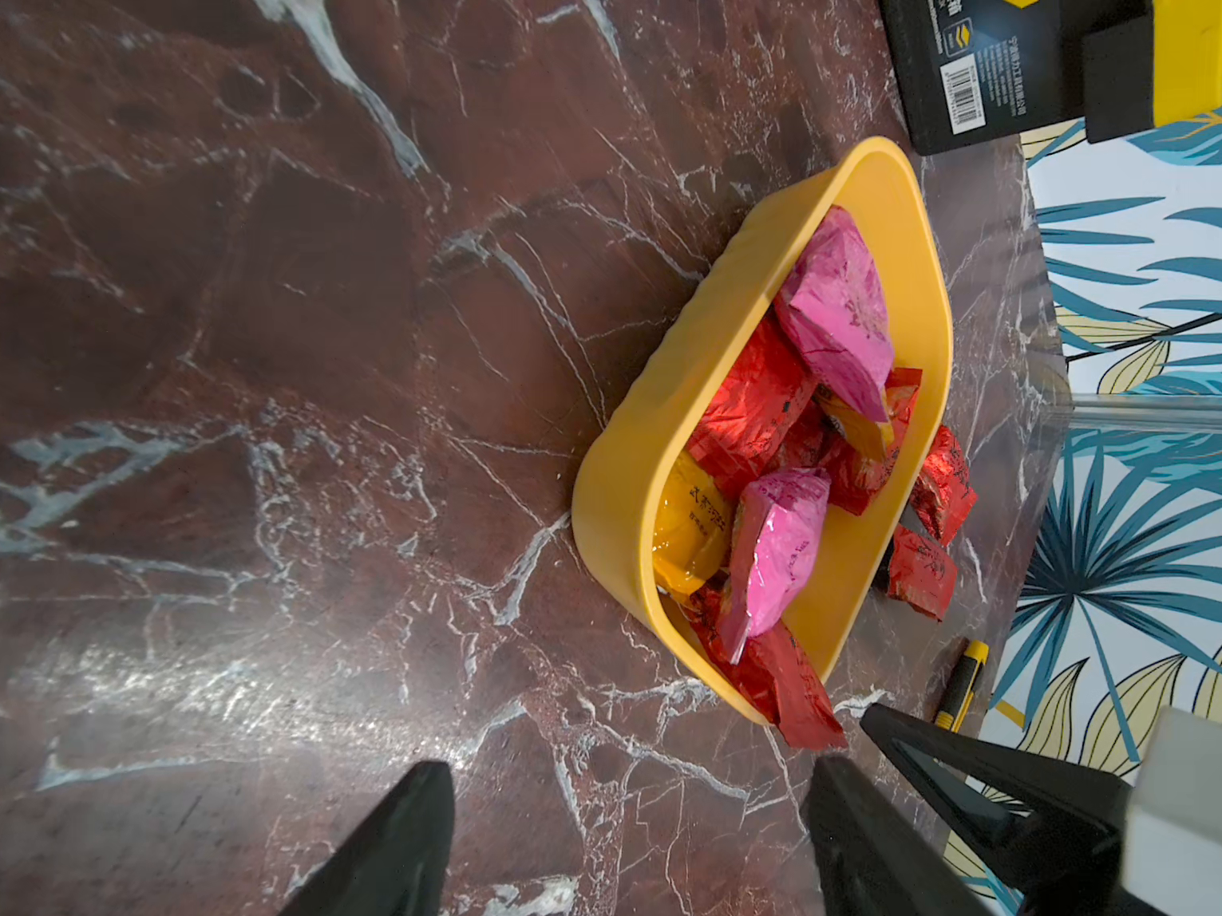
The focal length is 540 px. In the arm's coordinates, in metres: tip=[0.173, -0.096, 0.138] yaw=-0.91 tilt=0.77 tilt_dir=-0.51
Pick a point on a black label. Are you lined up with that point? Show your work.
Black label: at (961, 78)
Spot straight below the gripper: (385, 574)
Gap right in the picture ≈ 0.351 m
Gap up in the picture ≈ 0.233 m
Picture right, in the arm's axes = (cos(yaw), sin(yaw)) = (cos(-0.91), sin(-0.91)) = (0.614, -0.790)
Picture up, in the arm's axes = (-sin(yaw), cos(yaw)) = (0.790, 0.614)
Move = gap right · picture right + gap up · picture up = 0.351 · (0.614, -0.790) + 0.233 · (0.790, 0.614) = (0.400, -0.134) m
Target = tip + move = (0.173, -0.096) + (0.400, -0.134) = (0.573, -0.230) m
Distance to move = √(0.400² + (-0.134)²) = 0.422 m
Lined up (within 0.02 m)? 0.422 ≥ 0.02, so no
